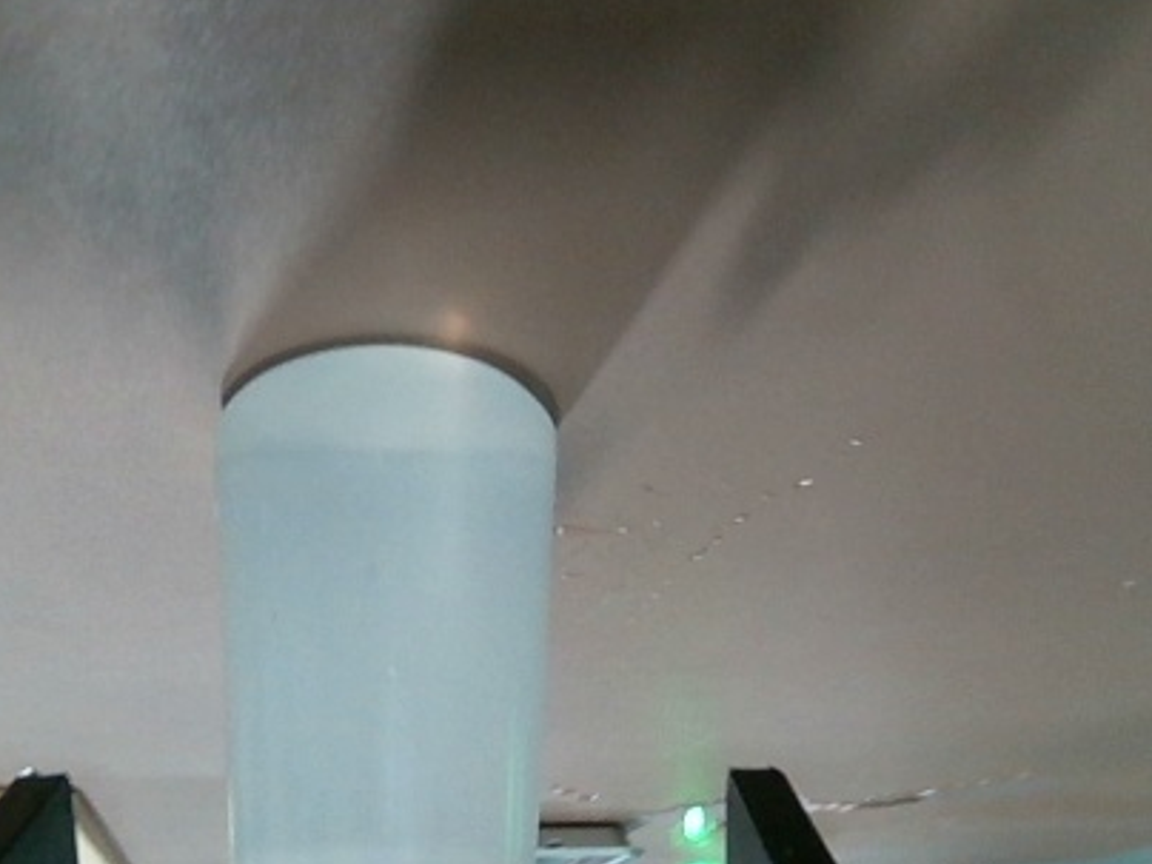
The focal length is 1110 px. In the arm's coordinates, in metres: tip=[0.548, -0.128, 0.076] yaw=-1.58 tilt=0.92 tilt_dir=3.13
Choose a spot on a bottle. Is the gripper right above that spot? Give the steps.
Bottle: at (386, 665)
Spot straight below the gripper: (411, 327)
Gap right in the image ≈ -0.004 m
Gap up in the image ≈ -0.017 m
Image right, in the arm's axes = (cos(yaw), sin(yaw)) = (cos(-1.58), sin(-1.58)) = (-0.009, -1.000)
Image up, in the arm's axes = (-sin(yaw), cos(yaw)) = (1.000, -0.009)
Move = gap right × image right + gap up × image up = -0.004 × (-0.009, -1.000) + (-0.017) × (1.000, -0.009) = (-0.017, 0.004) m
Goal = tip + move = (0.548, -0.128) + (-0.017, 0.004) = (0.531, -0.124) m
Distance to move = √((-0.017)² + 0.004²) = 0.017 m
Lined up (within 0.02 m)? 0.017 < 0.02, so yes
